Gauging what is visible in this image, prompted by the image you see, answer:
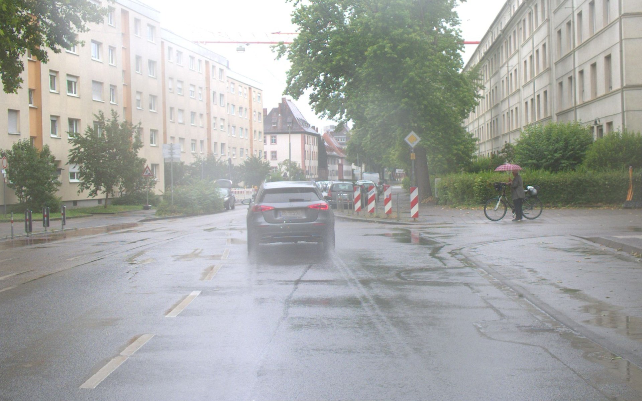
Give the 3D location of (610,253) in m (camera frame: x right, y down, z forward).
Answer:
(5.39, 1.04, 21.14)

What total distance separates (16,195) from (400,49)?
22.4 m

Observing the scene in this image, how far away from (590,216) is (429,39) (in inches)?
1056

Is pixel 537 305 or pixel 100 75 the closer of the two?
pixel 537 305

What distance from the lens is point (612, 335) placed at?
1164 centimetres

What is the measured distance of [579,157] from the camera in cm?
4541

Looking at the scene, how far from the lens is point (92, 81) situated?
75.5 m

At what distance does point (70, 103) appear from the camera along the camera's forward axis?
71.4 m

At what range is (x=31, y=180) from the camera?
209 ft

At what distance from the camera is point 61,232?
44074mm

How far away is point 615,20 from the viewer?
52.3 metres

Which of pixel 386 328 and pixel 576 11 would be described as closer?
pixel 386 328

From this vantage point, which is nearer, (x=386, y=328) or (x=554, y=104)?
(x=386, y=328)

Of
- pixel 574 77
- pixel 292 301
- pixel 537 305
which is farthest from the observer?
pixel 574 77

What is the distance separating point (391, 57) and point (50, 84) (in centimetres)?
2089

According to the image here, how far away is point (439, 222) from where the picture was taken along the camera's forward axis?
36624 millimetres

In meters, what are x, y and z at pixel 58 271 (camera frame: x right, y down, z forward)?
(-4.54, 1.29, 19.92)

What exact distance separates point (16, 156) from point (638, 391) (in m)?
50.7

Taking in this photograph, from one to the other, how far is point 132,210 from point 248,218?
161 feet

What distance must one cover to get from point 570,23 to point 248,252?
47120mm

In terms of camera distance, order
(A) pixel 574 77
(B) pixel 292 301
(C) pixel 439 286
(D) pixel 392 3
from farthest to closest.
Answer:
(A) pixel 574 77
(D) pixel 392 3
(C) pixel 439 286
(B) pixel 292 301

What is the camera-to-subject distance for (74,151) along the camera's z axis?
71.9m

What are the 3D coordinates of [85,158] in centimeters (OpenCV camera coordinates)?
(-1464, -234, 7177)
